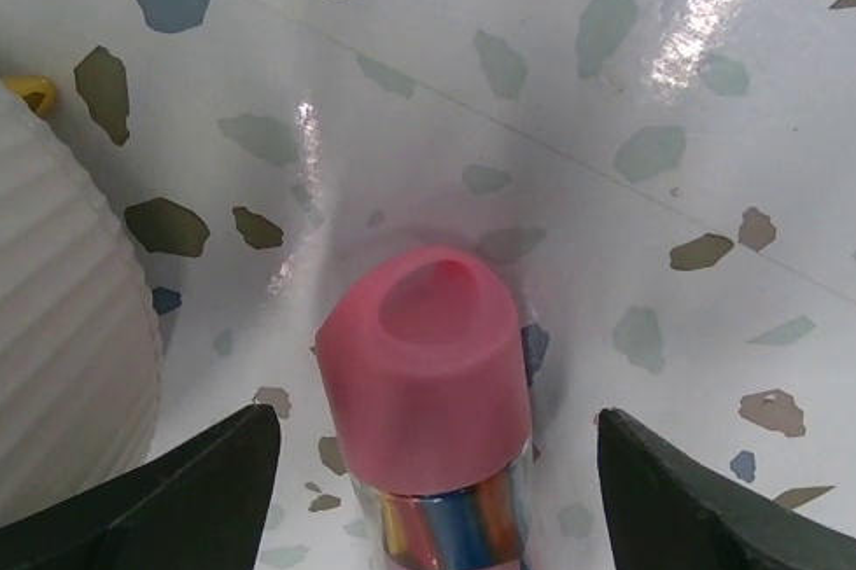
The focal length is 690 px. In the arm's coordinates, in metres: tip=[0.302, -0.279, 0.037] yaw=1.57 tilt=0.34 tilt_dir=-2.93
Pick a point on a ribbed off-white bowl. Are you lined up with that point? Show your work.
Ribbed off-white bowl: pixel (7, 282)
Going straight down, the gripper lands at: (435, 417)
Error right in the picture ≈ -0.061 m
Error up in the picture ≈ 0.046 m
Picture right, in the arm's axes = (cos(yaw), sin(yaw)) = (cos(1.57), sin(1.57)) = (0.001, 1.000)
Picture up, in the arm's axes = (-sin(yaw), cos(yaw)) = (-1.000, 0.001)
Move = error right · picture right + error up · picture up = -0.061 · (0.001, 1.000) + 0.046 · (-1.000, 0.001) = (-0.046, -0.061) m
New position = tip + move = (0.302, -0.279) + (-0.046, -0.061) = (0.256, -0.340) m
Length of the move = √((-0.046)² + (-0.061)²) = 0.076 m
Lined up (within 0.02 m)? 0.076 ≥ 0.02, so no
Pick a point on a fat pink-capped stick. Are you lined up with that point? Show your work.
Fat pink-capped stick: pixel (428, 369)
Going straight down, the gripper lands at: (435, 417)
Error right in the picture ≈ 0.000 m
Error up in the picture ≈ 0.022 m
Picture right, in the arm's axes = (cos(yaw), sin(yaw)) = (cos(1.57), sin(1.57)) = (0.001, 1.000)
Picture up, in the arm's axes = (-sin(yaw), cos(yaw)) = (-1.000, 0.001)
Move = error right · picture right + error up · picture up = 0.000 · (0.001, 1.000) + 0.022 · (-1.000, 0.001) = (-0.022, 0.000) m
New position = tip + move = (0.302, -0.279) + (-0.022, 0.000) = (0.280, -0.279) m
Length of the move = √((-0.022)² + 0.000²) = 0.022 m
Lined up (within 0.02 m)? 0.022 ≥ 0.02, so no
